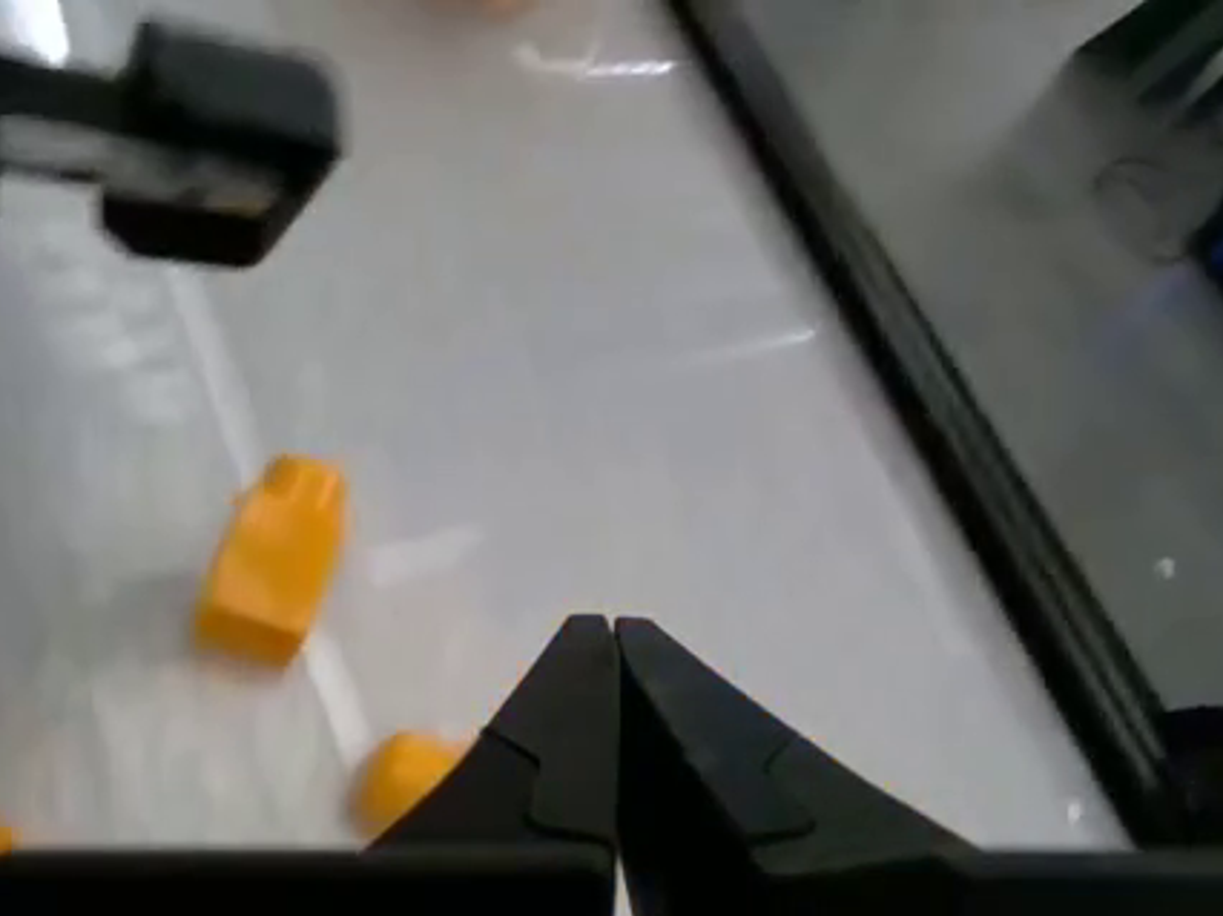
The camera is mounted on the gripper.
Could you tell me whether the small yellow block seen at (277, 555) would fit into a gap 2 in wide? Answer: yes
